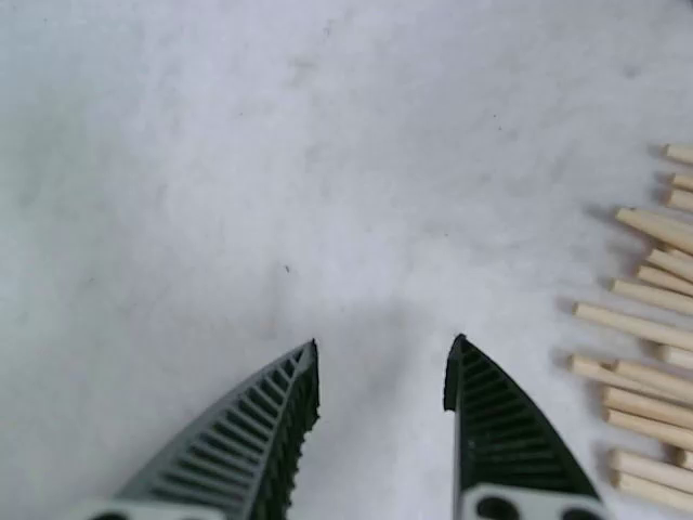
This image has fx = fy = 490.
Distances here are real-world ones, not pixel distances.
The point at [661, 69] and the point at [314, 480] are 6 inches apart.
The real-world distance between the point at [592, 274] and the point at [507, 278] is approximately 1 inch.
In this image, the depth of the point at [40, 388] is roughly 5 inches.
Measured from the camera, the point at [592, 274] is 5 inches away.
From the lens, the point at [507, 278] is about 5 inches away.
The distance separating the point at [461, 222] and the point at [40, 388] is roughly 5 inches.
